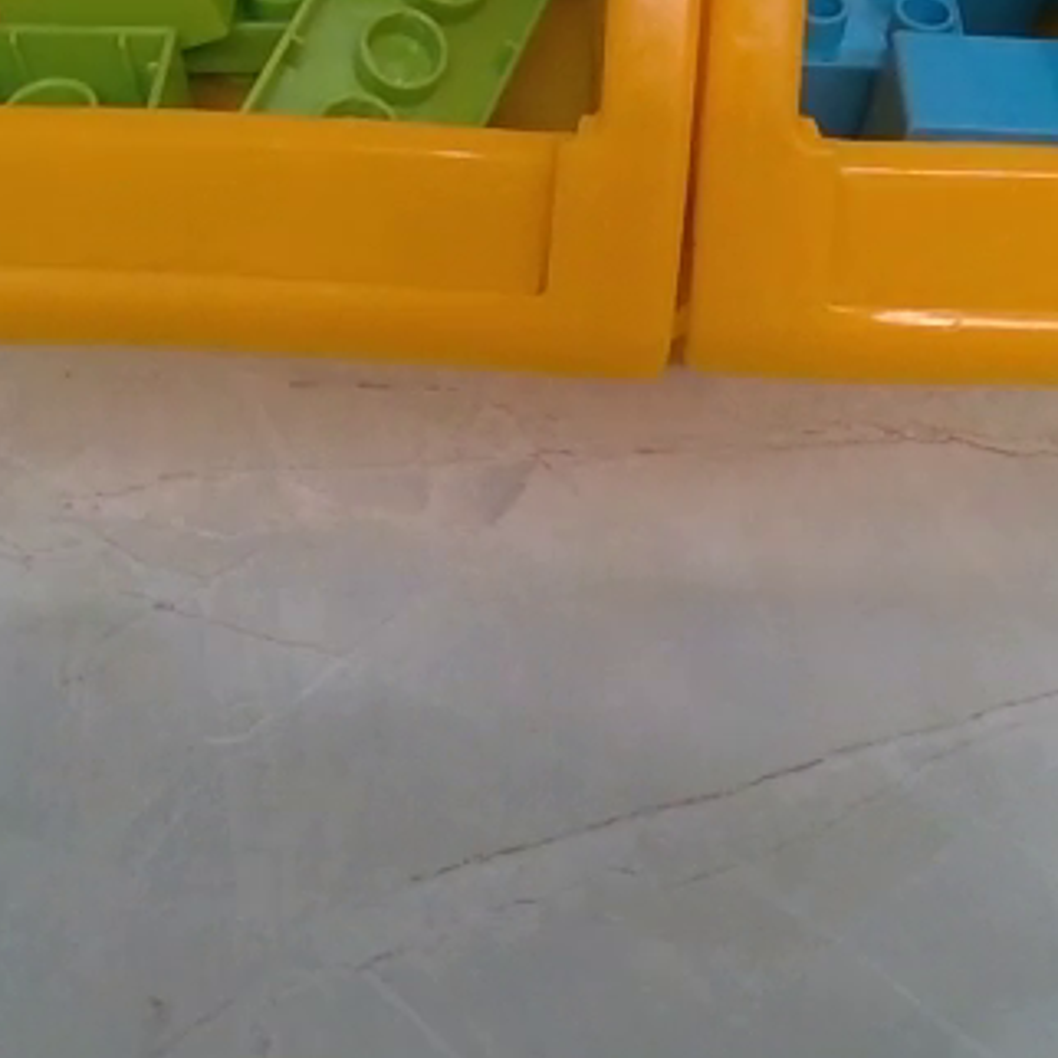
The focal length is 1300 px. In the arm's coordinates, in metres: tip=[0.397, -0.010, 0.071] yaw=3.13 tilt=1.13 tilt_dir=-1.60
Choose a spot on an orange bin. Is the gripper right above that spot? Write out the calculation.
Orange bin: pixel (855, 261)
Going straight down, the gripper lands at: (524, 1050)
Error right in the image ≈ 0.037 m
Error up in the image ≈ 0.075 m
Image right, in the arm's axes = (cos(yaw), sin(yaw)) = (cos(3.13), sin(3.13)) = (-1.000, 0.012)
Image up, in the arm's axes = (-sin(yaw), cos(yaw)) = (-0.012, -1.000)
Move = error right * image right + error up * image up = 0.037 * (-1.000, 0.012) + 0.075 * (-0.012, -1.000) = (-0.038, -0.075) m
Target = tip + move = (0.397, -0.010) + (-0.038, -0.075) = (0.359, -0.085) m
Distance to move = sqrt((-0.038)^2 + (-0.075)^2) = 0.084 m
Lined up (within 0.02 m)? 0.084 >= 0.02, so no
